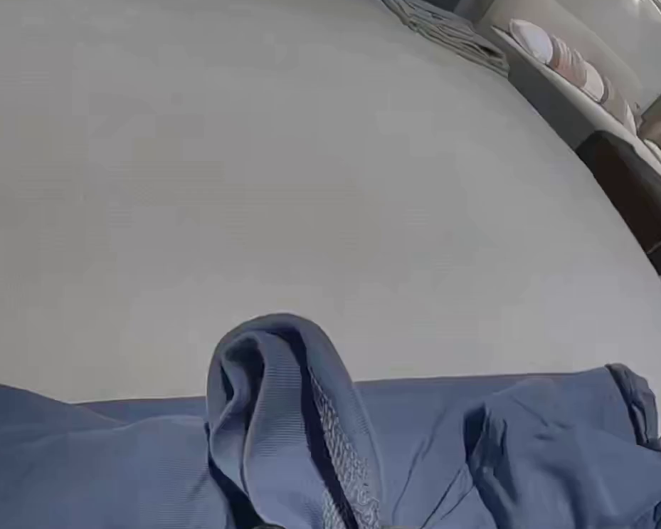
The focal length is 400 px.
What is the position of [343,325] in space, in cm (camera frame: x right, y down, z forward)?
(0.7, 3.2, 21.5)

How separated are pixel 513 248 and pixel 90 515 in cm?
36.4

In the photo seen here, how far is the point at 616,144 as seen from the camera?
1.467m

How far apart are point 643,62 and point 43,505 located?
4.415 metres

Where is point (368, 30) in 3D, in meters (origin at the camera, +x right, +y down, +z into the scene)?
(0.064, -0.429, 0.668)

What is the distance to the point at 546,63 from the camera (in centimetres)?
217.2

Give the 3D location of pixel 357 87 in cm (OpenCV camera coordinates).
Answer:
(2.9, -20.5, 44.4)

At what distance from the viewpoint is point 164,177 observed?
23.7 cm

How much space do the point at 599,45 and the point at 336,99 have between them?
3367 mm

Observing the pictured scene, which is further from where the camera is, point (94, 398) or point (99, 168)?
point (99, 168)

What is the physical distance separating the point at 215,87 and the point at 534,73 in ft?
7.323

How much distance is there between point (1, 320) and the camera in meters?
0.143

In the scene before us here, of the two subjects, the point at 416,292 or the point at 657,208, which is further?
the point at 657,208

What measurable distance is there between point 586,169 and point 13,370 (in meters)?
0.916

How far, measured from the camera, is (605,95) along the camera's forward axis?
243.1cm

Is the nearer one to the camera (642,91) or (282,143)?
(282,143)

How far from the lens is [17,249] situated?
0.168m

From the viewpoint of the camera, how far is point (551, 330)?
0.968 ft

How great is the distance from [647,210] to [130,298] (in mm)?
1735

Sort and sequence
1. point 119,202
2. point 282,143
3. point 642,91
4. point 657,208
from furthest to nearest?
point 642,91 → point 657,208 → point 282,143 → point 119,202

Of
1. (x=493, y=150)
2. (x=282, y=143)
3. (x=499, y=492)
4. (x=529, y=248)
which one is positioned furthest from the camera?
(x=493, y=150)

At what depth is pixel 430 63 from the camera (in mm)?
675

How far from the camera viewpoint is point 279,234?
240 millimetres
